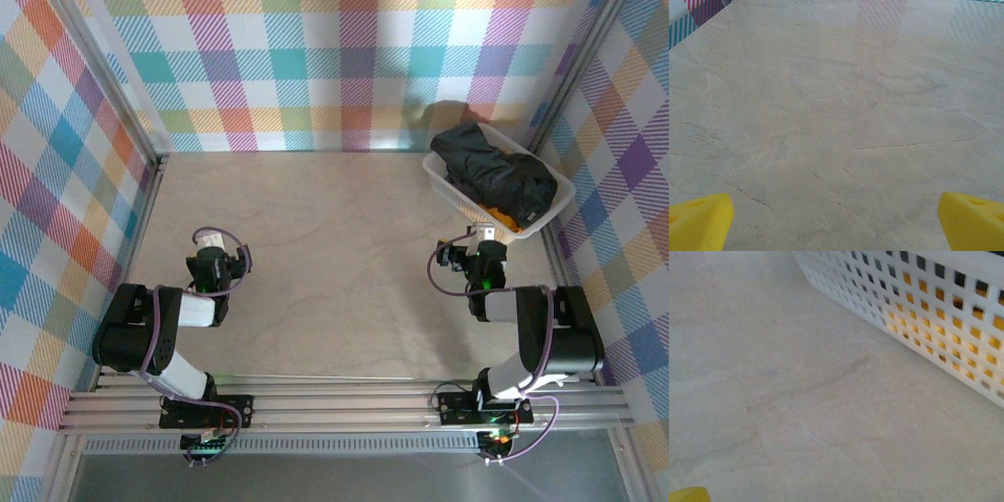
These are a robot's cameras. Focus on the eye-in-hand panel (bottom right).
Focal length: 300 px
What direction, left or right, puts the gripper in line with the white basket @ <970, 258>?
Right
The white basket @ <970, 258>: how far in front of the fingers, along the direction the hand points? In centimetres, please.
6.3 centimetres
